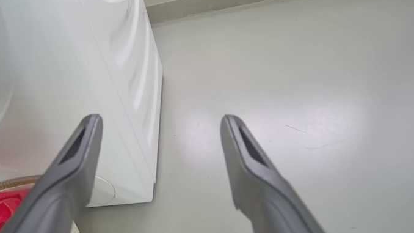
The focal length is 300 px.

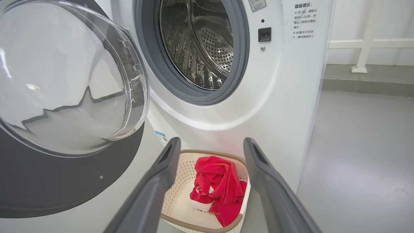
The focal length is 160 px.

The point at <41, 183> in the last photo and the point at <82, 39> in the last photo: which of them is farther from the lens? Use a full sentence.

Of the point at <41, 183> in the last photo and the point at <82, 39> in the last photo, the camera is farther from the point at <82, 39> in the last photo.

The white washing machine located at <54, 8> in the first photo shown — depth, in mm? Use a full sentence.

Relative to the camera, the white washing machine located at <54, 8> in the first photo shown sits at a depth of 285 millimetres.

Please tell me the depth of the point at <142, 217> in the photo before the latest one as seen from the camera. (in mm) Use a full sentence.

The camera is separated from the point at <142, 217> in the photo before the latest one by 560 millimetres.

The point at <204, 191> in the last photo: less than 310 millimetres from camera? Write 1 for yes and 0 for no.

0

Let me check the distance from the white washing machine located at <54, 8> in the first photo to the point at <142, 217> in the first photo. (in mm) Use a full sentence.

Between the white washing machine located at <54, 8> in the first photo and the point at <142, 217> in the first photo, the distance is 409 millimetres.

